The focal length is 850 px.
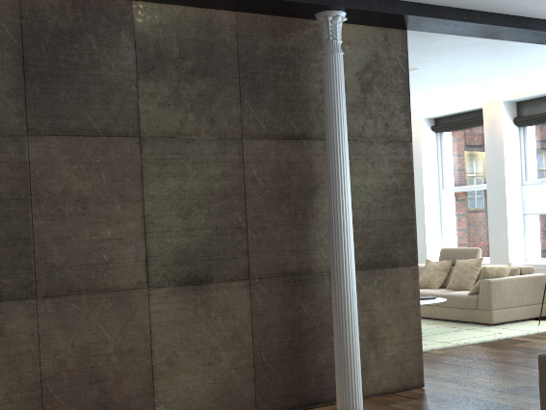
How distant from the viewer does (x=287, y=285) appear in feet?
20.5

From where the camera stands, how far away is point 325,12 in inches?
243

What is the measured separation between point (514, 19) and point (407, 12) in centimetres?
111

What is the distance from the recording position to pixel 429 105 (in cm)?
1214

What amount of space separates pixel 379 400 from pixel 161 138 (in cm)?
256

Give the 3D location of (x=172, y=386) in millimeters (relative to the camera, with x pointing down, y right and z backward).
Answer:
(1221, -670, -5775)

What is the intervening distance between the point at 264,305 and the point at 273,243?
17.7 inches

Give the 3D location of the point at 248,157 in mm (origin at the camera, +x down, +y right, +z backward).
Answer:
(-338, -168, -6136)

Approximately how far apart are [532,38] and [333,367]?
132 inches

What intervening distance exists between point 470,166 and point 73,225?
8809 mm

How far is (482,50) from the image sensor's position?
8303mm

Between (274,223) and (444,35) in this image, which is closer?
(274,223)

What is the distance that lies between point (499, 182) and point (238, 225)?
697 cm

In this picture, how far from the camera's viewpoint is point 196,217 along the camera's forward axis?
19.4ft

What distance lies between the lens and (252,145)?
6156 mm

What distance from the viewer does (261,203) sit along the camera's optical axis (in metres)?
6.17

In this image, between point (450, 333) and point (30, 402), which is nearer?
point (30, 402)

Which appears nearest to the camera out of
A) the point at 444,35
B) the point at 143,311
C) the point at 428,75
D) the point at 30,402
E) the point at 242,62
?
the point at 30,402

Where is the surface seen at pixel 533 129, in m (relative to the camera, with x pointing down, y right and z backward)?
(-1.08, 3.72, -11.96)

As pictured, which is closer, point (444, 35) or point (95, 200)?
point (95, 200)

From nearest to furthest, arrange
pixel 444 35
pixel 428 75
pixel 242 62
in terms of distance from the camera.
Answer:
1. pixel 242 62
2. pixel 444 35
3. pixel 428 75

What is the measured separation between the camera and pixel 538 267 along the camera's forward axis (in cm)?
1145

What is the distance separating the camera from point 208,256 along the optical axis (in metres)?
5.95
